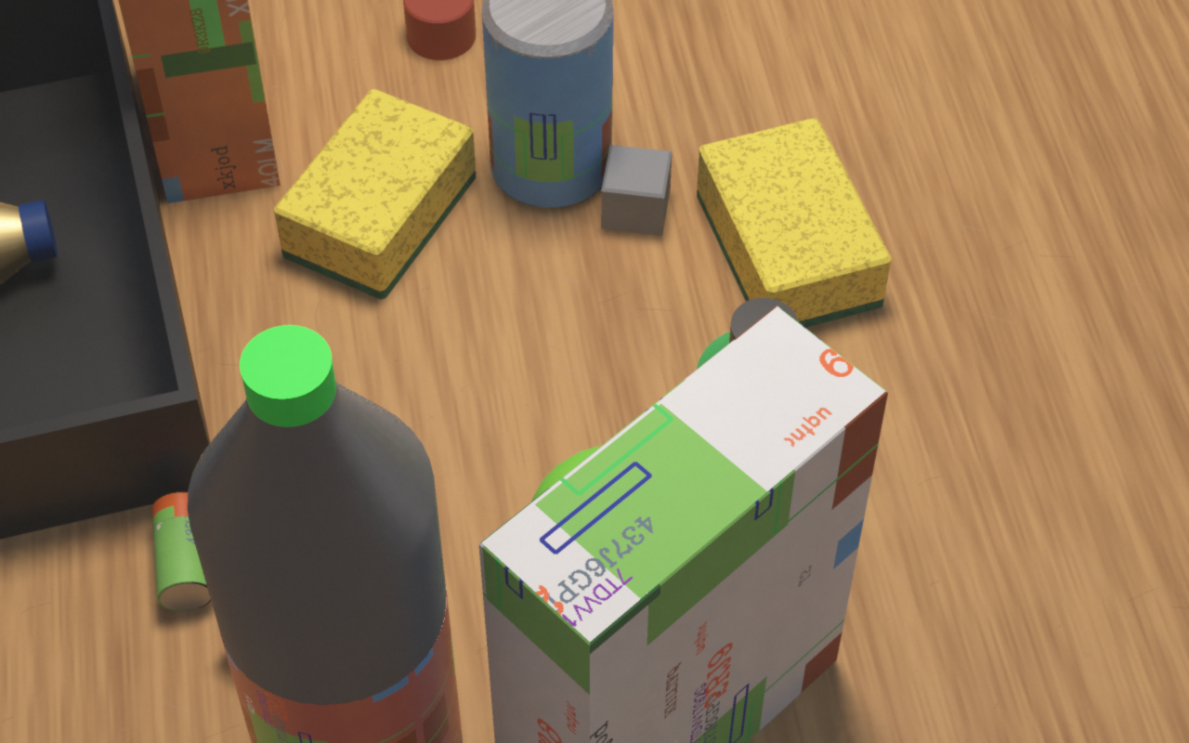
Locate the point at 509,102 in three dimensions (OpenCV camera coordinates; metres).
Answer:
(-0.043, -0.137, 1.082)

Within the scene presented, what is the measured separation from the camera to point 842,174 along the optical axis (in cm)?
110.5

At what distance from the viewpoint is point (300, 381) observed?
691 millimetres

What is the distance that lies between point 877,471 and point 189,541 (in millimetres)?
332

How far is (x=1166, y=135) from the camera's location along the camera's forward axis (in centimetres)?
117.6

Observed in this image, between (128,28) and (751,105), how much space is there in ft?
1.144

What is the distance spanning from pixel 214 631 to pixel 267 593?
268 millimetres

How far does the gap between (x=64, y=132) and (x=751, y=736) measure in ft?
1.689

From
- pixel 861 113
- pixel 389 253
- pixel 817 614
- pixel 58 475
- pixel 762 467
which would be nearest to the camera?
pixel 762 467

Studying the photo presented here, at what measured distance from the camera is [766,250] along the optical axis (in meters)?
1.075

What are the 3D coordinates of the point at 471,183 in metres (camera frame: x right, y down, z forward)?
(-0.067, -0.102, 1.152)

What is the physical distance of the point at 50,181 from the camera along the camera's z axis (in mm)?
1151

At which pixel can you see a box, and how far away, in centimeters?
[689,555], 76.7 centimeters

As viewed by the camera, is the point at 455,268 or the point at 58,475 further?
the point at 455,268

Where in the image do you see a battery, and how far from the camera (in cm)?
(176, 556), 98.4 cm

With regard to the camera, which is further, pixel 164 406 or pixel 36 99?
pixel 36 99

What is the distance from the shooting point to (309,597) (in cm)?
73.3

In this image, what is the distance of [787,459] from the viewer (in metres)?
0.792

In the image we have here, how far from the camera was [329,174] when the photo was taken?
1.106m
